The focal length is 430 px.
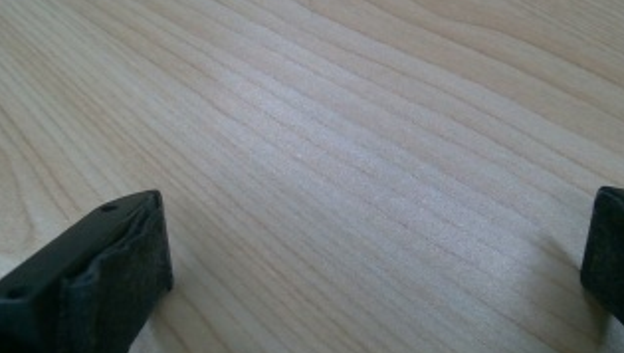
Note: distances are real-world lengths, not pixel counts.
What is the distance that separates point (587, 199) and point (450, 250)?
0.038 m

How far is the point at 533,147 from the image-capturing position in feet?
0.358

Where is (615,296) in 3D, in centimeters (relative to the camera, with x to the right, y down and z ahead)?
(5.6, 2.2, 7.6)

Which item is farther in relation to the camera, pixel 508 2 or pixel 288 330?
pixel 508 2

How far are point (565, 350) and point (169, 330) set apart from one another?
0.276 ft

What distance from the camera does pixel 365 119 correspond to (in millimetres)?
115

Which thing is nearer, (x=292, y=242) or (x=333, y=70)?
(x=292, y=242)

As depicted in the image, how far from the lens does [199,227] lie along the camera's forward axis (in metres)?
0.104

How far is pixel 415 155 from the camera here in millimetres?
110

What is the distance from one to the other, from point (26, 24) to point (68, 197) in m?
0.065

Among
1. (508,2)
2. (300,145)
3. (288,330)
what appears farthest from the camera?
(508,2)

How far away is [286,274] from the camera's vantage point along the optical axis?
97 mm

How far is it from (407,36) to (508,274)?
7.4cm

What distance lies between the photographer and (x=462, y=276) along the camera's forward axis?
0.095 meters

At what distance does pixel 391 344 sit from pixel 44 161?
0.097 m

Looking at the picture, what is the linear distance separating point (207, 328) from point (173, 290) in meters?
0.012

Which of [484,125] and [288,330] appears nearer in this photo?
[288,330]

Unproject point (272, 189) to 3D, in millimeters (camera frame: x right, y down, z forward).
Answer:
(-10, 3, 107)

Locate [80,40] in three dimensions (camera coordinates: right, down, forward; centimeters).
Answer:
(-6.9, -4.1, 13.2)

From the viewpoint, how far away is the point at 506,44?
12.5 centimetres

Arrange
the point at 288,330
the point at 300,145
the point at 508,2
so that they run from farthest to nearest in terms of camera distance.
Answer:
the point at 508,2 > the point at 300,145 > the point at 288,330

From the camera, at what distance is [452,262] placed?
0.097 meters

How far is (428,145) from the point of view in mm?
111
